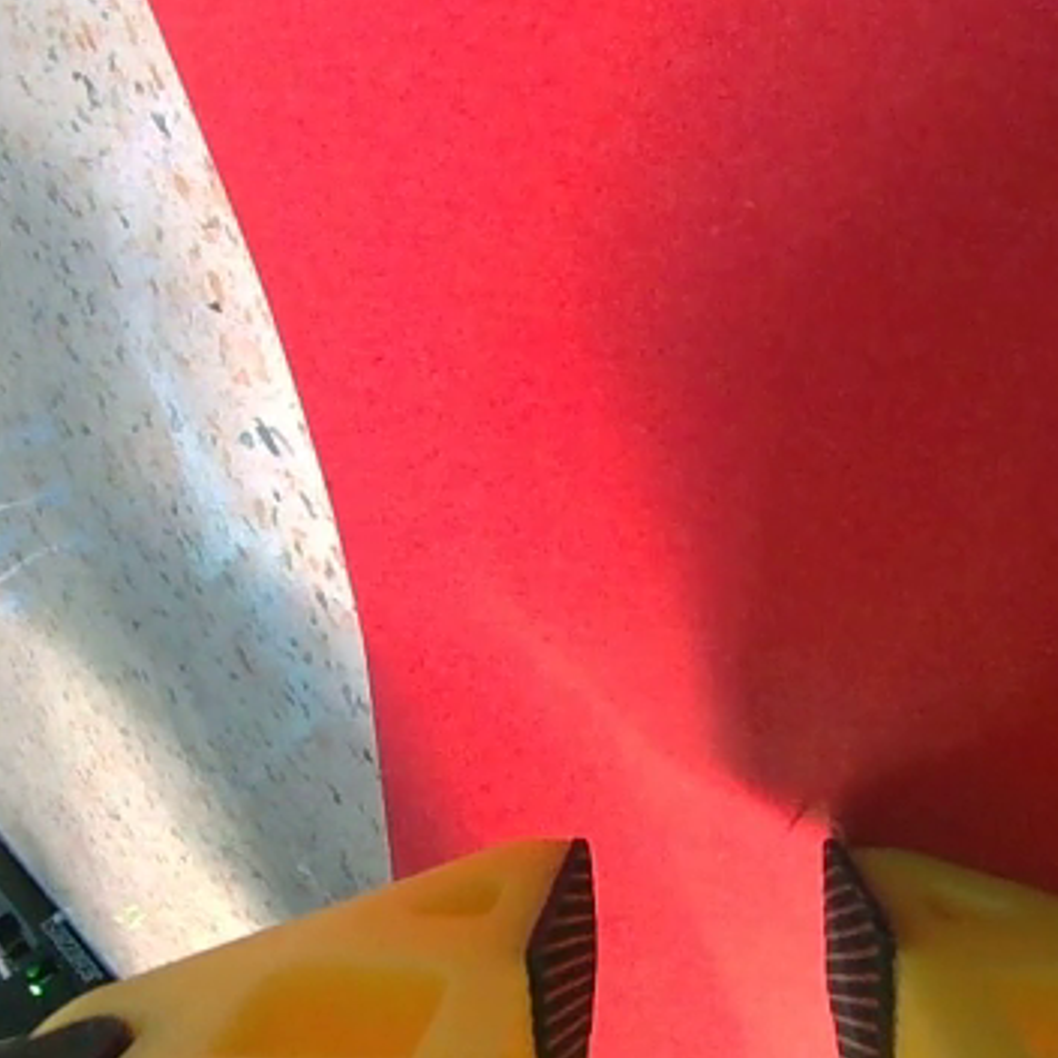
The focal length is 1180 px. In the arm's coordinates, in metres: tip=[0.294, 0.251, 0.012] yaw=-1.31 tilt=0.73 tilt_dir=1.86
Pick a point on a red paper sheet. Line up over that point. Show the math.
Red paper sheet: pixel (758, 281)
Where the gripper would land: (770, 845)
Gap right in the picture ≈ -0.001 m
Gap up in the picture ≈ 0.050 m
Picture right, in the arm's axes = (cos(yaw), sin(yaw)) = (cos(-1.31), sin(-1.31)) = (0.258, -0.966)
Picture up, in the arm's axes = (-sin(yaw), cos(yaw)) = (0.966, 0.258)
Move = gap right × picture right + gap up × picture up = -0.001 × (0.258, -0.966) + 0.050 × (0.966, 0.258) = (0.048, 0.014) m
New position = tip + move = (0.294, 0.251) + (0.048, 0.014) = (0.342, 0.265) m
Length of the move = √(0.048² + 0.014²) = 0.050 m
Already lined up (within 0.02 m)? 0.050 ≥ 0.02, so no
